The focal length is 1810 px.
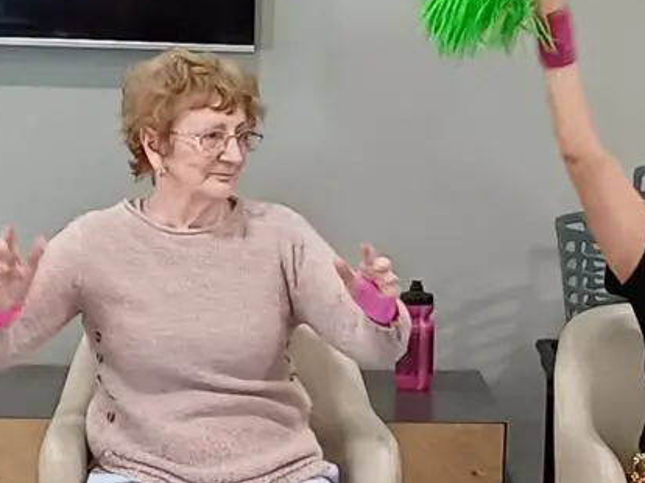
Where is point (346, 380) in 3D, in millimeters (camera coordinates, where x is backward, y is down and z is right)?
(-2811, 217, 38)

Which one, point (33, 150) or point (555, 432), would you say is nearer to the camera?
point (555, 432)

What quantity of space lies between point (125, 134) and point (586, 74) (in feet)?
3.48

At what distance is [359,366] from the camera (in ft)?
9.78

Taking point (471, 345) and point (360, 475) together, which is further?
point (471, 345)

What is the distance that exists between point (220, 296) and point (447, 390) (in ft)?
2.30

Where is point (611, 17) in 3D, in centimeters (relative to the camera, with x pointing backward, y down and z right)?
(-333, -41, 53)

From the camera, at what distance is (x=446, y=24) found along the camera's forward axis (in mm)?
2552

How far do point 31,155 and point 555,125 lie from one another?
45.3 inches

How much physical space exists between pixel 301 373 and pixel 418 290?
0.41m

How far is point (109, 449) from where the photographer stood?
8.54 feet

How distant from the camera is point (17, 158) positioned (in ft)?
10.8

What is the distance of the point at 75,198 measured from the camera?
130 inches

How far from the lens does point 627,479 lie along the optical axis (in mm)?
2637

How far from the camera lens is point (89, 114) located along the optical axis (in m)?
3.30

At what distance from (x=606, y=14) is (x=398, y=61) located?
0.40 m

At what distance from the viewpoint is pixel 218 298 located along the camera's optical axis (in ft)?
8.43

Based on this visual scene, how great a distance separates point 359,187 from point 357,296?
77 centimetres

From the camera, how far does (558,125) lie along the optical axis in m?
2.52

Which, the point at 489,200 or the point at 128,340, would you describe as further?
the point at 489,200

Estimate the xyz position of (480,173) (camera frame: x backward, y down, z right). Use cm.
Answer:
(-335, -13, 29)
